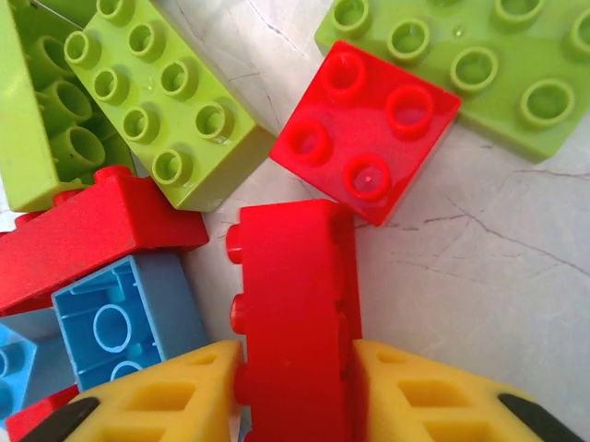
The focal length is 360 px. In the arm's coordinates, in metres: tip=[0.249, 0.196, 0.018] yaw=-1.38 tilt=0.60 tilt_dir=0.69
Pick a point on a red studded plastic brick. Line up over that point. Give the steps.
Red studded plastic brick: at (295, 305)
Spot straight below the gripper: (296, 358)
Offset right in the picture ≈ 0.006 m
Offset up in the picture ≈ 0.017 m
Picture right, in the arm's axes = (cos(yaw), sin(yaw)) = (cos(-1.38), sin(-1.38)) = (0.190, -0.982)
Picture up, in the arm's axes = (-sin(yaw), cos(yaw)) = (0.982, 0.190)
Move = offset right × picture right + offset up × picture up = 0.006 × (0.190, -0.982) + 0.017 × (0.982, 0.190) = (0.018, -0.003) m
Target = tip + move = (0.249, 0.196) + (0.018, -0.003) = (0.267, 0.193) m
Length of the move = √(0.018² + (-0.003)²) = 0.018 m
Lined up before the move (within 0.02 m)? 0.018 < 0.02, so yes
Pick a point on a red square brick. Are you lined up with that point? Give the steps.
Red square brick: at (368, 129)
Spot straight below the gripper: (296, 358)
Offset right in the picture ≈ 0.021 m
Offset up in the picture ≈ 0.055 m
Picture right, in the arm's axes = (cos(yaw), sin(yaw)) = (cos(-1.38), sin(-1.38)) = (0.190, -0.982)
Picture up, in the arm's axes = (-sin(yaw), cos(yaw)) = (0.982, 0.190)
Move = offset right × picture right + offset up × picture up = 0.021 × (0.190, -0.982) + 0.055 × (0.982, 0.190) = (0.058, -0.010) m
Target = tip + move = (0.249, 0.196) + (0.058, -0.010) = (0.307, 0.186) m
Length of the move = √(0.058² + (-0.010)²) = 0.059 m
Lined up (within 0.02 m)? 0.059 ≥ 0.02, so no
